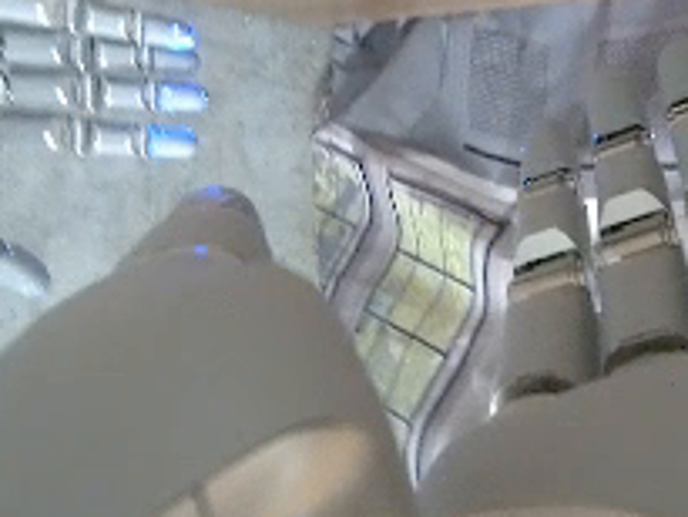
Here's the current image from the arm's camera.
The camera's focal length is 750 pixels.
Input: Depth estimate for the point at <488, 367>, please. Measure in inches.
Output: 29.0 inches
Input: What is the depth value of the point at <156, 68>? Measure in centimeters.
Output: 46.2 centimeters
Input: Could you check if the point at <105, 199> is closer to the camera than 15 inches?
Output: no
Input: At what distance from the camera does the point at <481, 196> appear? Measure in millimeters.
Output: 782 millimeters
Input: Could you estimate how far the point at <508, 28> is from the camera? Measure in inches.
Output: 30.4 inches
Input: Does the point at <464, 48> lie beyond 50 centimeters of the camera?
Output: yes
